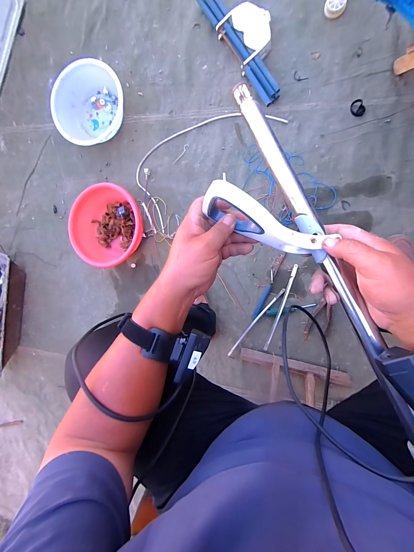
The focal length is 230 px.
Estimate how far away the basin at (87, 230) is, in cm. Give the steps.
Endpoints: (105, 182), (105, 268)
Actual span ≈ 28.5 cm
Apparent span = 268 - 182 = 86 px
Depth = focal length × actual span / apparent span = 230 × 28.5 / 86 = 76.2 cm
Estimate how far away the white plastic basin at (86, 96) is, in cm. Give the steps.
Endpoints: (86, 58), (86, 146)
Actual span ≈ 28.9 cm
Apparent span = 146 - 58 = 88 px
Depth = focal length × actual span / apparent span = 230 × 28.9 / 88 = 75.5 cm
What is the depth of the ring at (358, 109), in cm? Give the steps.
Endpoints: (358, 98), (358, 117)
Actual span ≈ 5.0 cm
Apparent span = 117 - 98 = 19 px
Depth = focal length × actual span / apparent span = 230 × 5.0 / 19 = 60.5 cm
